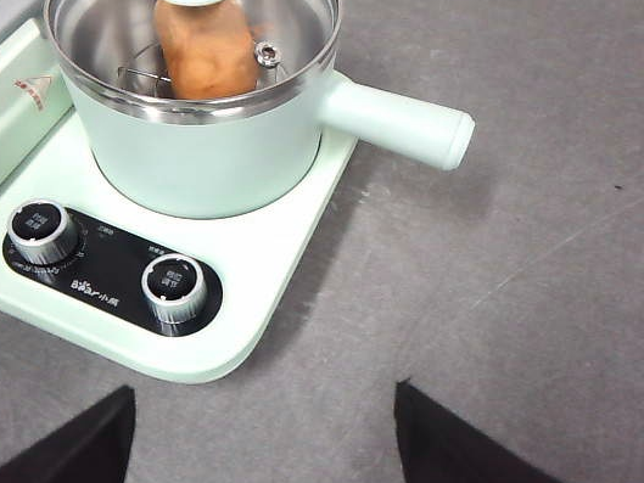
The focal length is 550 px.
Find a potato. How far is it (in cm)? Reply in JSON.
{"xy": [206, 52], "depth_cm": 29.7}
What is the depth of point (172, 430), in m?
0.326
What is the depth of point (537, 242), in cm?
39.9
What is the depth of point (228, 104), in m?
0.261
